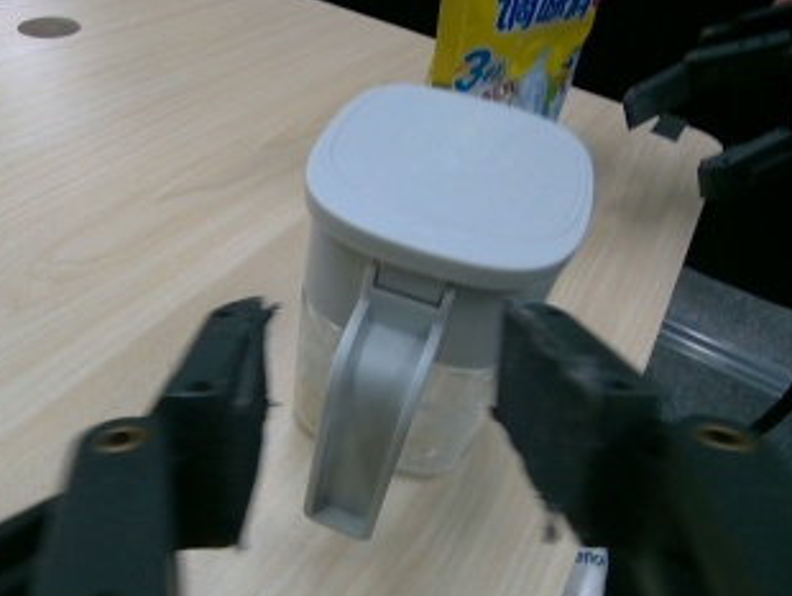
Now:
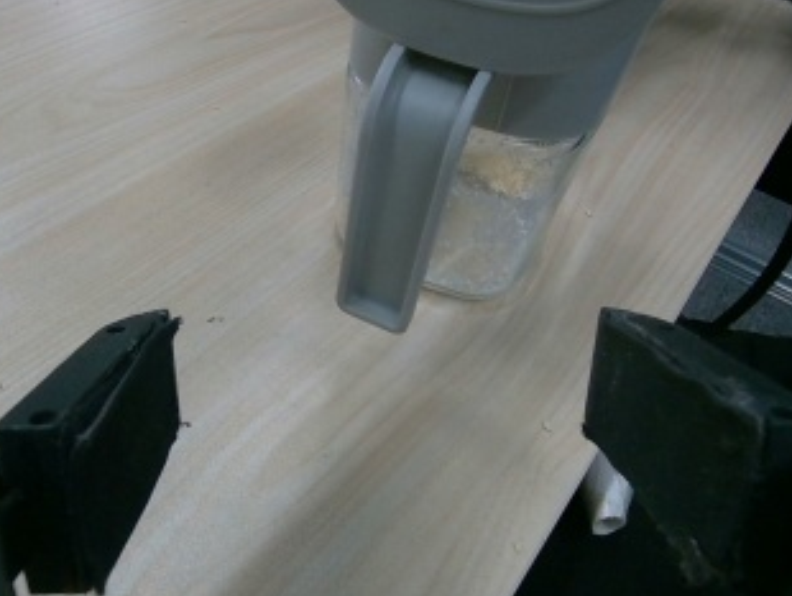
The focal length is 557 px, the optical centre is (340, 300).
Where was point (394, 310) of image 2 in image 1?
[360, 517]
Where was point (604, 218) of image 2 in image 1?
hidden
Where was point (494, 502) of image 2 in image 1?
out of view
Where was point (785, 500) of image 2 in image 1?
on the gripper
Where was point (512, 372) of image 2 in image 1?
[466, 550]
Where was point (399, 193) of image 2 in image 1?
[361, 434]
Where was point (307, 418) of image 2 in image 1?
out of view
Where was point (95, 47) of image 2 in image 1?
[51, 214]
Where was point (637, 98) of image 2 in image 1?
hidden
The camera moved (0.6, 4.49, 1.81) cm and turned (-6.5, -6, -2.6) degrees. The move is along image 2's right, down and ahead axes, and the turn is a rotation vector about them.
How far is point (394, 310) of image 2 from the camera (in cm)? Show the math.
Match in image 1: (360, 517)
Lens distortion: small
With the camera's turn undone = (360, 517) rotated by (6.5, 6, 2.6) degrees = (409, 450)
Shift in y = 450 - 310 = 140 px
Pixels from centre = 450 - 300 = 150 px
Depth = (focal length * move down - pixels from centre * move ahead) / shift = (557 * 4.49 - 150 * 1.81) / 140 = (2500.93 - 271.5) / 140 = 2229.43 / 140 = 15.9 cm
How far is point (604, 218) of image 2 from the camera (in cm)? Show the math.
Match in image 1: hidden, so can't triangulate
Depth by eye ≈ 23.0 cm
